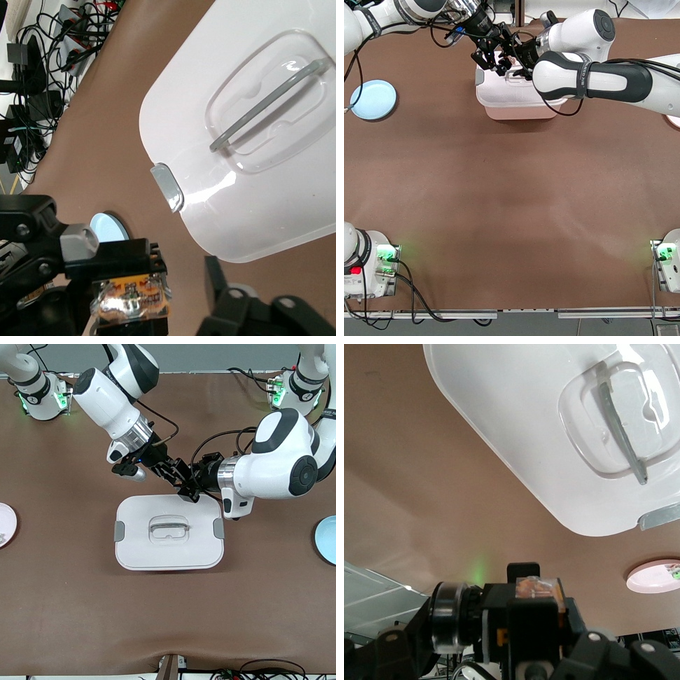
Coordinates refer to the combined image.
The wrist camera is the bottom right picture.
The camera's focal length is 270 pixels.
### The spot at (x=539, y=355) and the orange switch at pixel (x=537, y=588): which of them is farther from the lens? Return JSON.
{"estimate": "spot at (x=539, y=355)"}

### Is the spot at (x=558, y=445) or is the spot at (x=584, y=621) the farther one from the camera? Return JSON.
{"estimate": "spot at (x=584, y=621)"}

### Which of the spot at (x=678, y=471) and the spot at (x=672, y=579) is at the greater distance from the camera? Return JSON.
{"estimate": "spot at (x=672, y=579)"}

### Distance, the orange switch at pixel (x=537, y=588) to the spot at (x=596, y=514) (millimeters)? Return JSON.
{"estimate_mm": 216}

### The spot at (x=550, y=517) is how far from the camera (millimeters)? Return JSON.
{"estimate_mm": 579}

### If I'm looking through this camera, how far away is the spot at (x=596, y=514) (millimeters)? Return JSON.
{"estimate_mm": 334}

